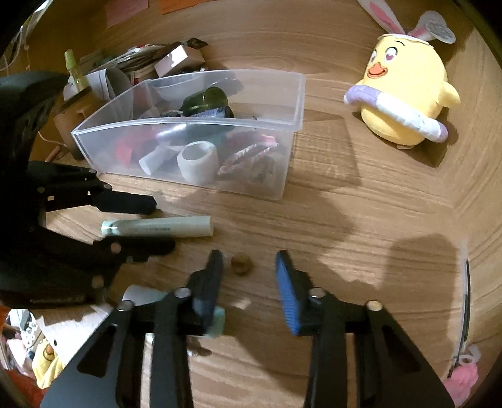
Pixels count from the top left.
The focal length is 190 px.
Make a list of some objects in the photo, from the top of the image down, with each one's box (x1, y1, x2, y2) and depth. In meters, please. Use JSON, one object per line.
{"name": "small white box", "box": [155, 45, 205, 78], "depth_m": 0.248}
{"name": "clear plastic bin", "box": [72, 70, 305, 199], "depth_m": 0.130}
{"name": "dark green bottle", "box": [181, 87, 228, 116], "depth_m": 0.214}
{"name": "white tape roll", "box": [178, 141, 219, 185], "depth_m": 0.151}
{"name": "small brown ball", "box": [231, 253, 253, 276], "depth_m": 0.131}

